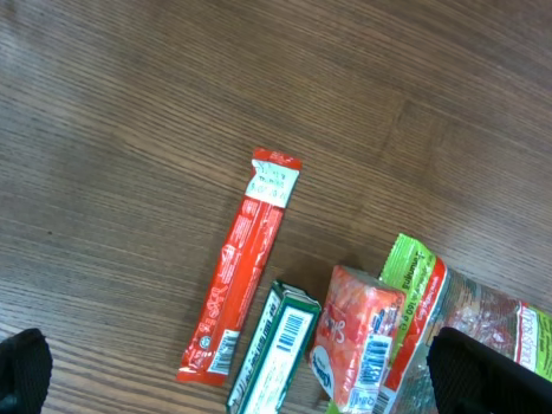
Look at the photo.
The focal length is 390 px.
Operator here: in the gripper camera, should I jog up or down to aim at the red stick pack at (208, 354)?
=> Down
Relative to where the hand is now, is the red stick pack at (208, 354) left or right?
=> Left
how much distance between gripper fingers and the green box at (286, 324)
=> 134 millimeters
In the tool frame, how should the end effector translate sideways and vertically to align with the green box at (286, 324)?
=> Right: 27 millimeters, down: 84 millimeters
